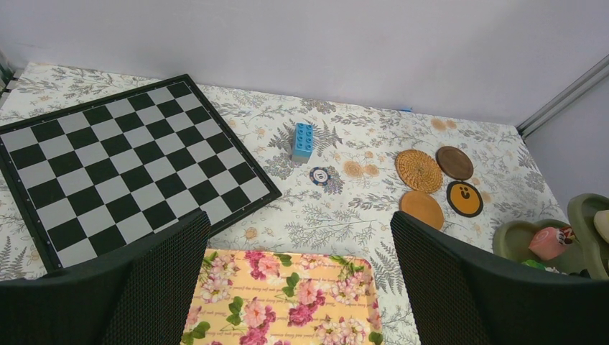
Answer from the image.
**Question:** my fingertips and the poker chip near <320, 176>: how far apart? (in cm) Round it.
**Answer:** About 43cm.

